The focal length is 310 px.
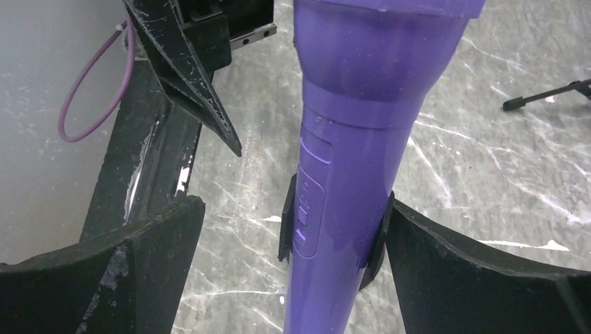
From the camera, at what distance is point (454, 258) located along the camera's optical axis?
76 mm

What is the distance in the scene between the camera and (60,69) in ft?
1.524

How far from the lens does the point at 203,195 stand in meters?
0.386

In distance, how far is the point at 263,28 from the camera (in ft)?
0.855

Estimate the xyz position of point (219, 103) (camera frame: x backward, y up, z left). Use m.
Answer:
(-0.207, 0.042, 0.050)

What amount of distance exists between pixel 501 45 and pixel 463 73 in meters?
0.068

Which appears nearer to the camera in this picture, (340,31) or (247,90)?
(340,31)

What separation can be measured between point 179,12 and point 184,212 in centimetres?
13.5

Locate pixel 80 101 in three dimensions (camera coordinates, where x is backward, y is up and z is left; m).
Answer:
(-0.443, 0.093, 0.304)

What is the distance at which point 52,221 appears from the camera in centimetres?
39.3

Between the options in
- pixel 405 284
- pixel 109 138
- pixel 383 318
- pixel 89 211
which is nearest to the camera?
pixel 405 284

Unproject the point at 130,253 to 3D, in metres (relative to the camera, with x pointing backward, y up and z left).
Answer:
(-0.089, -0.025, 0.047)

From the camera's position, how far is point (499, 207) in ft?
1.128

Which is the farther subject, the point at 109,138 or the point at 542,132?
the point at 109,138

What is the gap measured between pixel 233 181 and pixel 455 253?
0.330 m

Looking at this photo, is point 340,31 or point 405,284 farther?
point 405,284

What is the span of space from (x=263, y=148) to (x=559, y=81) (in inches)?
14.92

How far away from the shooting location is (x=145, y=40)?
0.194 metres

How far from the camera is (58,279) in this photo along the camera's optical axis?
0.063 m

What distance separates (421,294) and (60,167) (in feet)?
1.552

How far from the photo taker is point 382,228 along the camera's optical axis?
0.121 metres

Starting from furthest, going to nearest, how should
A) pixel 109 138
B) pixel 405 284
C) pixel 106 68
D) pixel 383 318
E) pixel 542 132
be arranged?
pixel 106 68 > pixel 109 138 > pixel 542 132 > pixel 383 318 > pixel 405 284

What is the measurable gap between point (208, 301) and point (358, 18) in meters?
0.351
